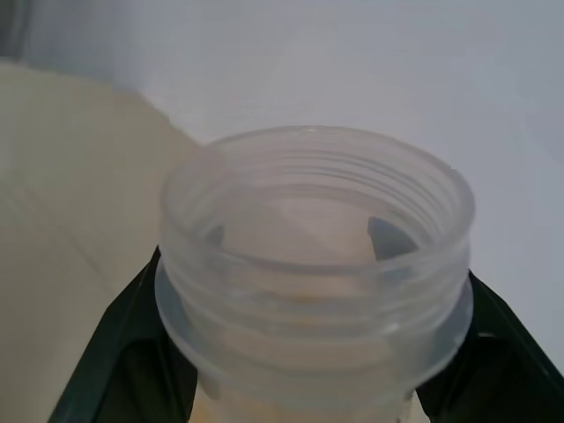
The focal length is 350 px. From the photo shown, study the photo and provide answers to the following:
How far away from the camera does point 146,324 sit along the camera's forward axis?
6.1cm

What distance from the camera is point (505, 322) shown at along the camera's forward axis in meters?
0.07

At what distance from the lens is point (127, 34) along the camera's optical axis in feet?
2.75

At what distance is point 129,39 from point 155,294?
0.95 meters

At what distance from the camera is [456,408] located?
0.07m

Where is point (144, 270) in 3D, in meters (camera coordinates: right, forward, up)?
(-0.027, 0.071, -0.012)

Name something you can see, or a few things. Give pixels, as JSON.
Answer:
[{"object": "clear container", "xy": [315, 264]}]

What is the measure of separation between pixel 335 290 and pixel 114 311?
4.8 centimetres

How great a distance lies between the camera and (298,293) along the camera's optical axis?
0.241 feet

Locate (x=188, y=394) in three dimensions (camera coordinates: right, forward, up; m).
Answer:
(-0.020, 0.076, -0.040)

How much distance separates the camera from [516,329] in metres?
0.07

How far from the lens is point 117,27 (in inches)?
33.15

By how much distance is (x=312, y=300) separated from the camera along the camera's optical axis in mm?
73
